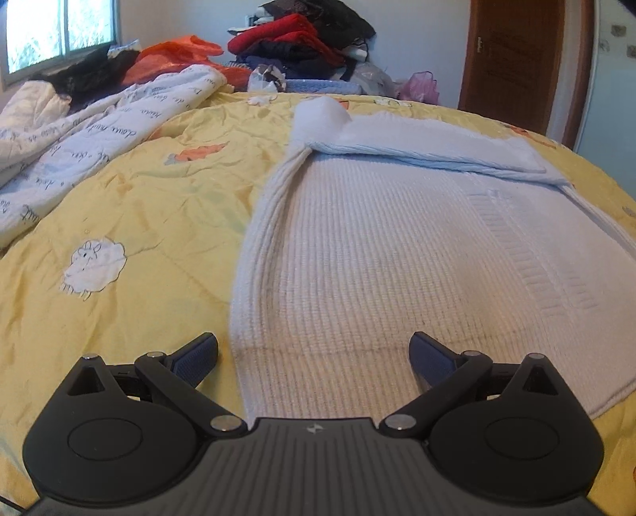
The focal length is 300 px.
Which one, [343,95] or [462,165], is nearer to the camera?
[462,165]

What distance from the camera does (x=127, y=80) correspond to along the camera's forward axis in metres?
0.69

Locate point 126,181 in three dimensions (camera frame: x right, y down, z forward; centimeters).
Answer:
(-22.2, -9.9, 29.3)

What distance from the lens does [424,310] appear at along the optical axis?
165mm

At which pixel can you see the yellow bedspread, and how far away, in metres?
[139, 206], 0.246 metres

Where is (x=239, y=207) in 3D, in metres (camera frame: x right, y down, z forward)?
(-0.061, -0.046, 0.235)

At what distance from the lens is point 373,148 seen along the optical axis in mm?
316

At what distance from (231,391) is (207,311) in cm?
5.4

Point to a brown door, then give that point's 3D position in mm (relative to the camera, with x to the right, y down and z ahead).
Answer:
[512,59], at (1608, -1650, 1539)

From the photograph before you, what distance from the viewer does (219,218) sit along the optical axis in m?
0.23

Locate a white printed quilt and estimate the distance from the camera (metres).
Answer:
(80, 131), 0.331 metres

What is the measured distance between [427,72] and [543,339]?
2.15 m

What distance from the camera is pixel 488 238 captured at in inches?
8.67

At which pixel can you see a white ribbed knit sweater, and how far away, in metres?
(397, 254), 0.200 metres

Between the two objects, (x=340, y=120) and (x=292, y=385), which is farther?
(x=340, y=120)

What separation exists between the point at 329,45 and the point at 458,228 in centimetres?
181.3

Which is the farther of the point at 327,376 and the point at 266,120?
the point at 266,120

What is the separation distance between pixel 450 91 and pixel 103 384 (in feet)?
8.61

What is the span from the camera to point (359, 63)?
63.74 inches

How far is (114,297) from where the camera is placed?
16.5 centimetres

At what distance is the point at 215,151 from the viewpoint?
35.3 cm
